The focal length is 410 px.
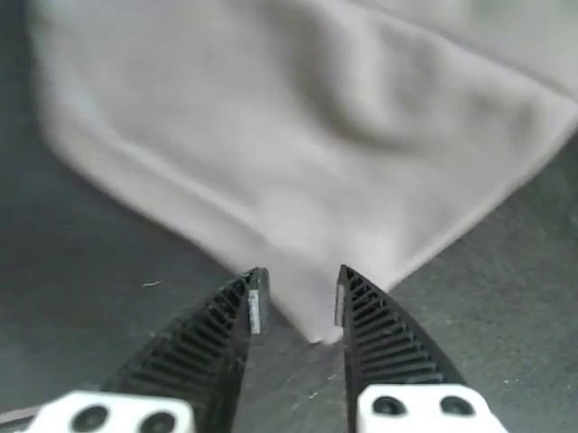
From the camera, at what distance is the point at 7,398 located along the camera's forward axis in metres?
0.175

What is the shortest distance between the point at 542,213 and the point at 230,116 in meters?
0.112

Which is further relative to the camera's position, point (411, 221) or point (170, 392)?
point (411, 221)

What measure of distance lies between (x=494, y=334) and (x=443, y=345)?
2.0cm

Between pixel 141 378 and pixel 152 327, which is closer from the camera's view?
pixel 141 378

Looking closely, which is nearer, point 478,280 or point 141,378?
point 141,378

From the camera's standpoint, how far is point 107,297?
0.155 metres

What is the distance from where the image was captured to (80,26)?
0.397 ft

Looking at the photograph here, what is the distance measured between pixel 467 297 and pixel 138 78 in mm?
139

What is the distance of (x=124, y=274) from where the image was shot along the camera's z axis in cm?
15.2

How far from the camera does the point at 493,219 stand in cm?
14.4

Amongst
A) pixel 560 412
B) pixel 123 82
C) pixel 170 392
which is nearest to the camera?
pixel 170 392

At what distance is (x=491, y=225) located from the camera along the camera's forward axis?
5.72 inches

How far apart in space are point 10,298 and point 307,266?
114 mm

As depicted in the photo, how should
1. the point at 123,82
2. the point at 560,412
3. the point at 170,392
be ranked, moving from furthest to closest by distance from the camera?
the point at 560,412, the point at 123,82, the point at 170,392

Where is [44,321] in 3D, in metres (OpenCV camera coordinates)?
(-0.100, 0.041, 0.159)

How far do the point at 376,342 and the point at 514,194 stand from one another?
0.264 ft

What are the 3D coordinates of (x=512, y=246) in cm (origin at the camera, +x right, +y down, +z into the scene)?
(7.6, 1.1, 14.8)

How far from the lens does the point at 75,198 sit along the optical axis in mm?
141

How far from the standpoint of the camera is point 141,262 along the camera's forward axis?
0.492ft

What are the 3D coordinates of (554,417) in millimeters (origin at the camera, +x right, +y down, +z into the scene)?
(112, 89, 179)

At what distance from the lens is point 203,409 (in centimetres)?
7.8

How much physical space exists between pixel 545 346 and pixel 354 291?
4.02 inches
